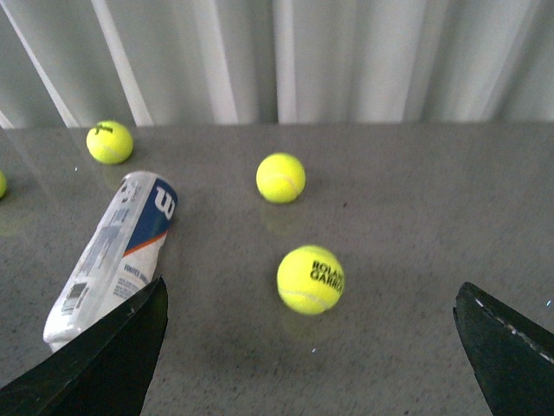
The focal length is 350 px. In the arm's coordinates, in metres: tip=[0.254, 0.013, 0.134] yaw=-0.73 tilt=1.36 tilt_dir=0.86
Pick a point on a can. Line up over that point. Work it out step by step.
Can: pixel (112, 247)
Going straight down, the gripper lands: below the image
Gap right in the image ≈ -0.192 m
Gap up in the image ≈ 0.172 m
Image right, in the arm's axes = (cos(yaw), sin(yaw)) = (cos(-0.73), sin(-0.73)) = (0.745, -0.667)
Image up, in the arm's axes = (-sin(yaw), cos(yaw)) = (0.667, 0.745)
Move = gap right × image right + gap up × image up = -0.192 × (0.745, -0.667) + 0.172 × (0.667, 0.745) = (-0.028, 0.256) m
Target = tip + move = (0.254, 0.013) + (-0.028, 0.256) = (0.226, 0.269) m
Distance to move = √((-0.028)² + 0.256²) = 0.258 m
Already lined up (within 0.02 m)? 0.258 ≥ 0.02, so no
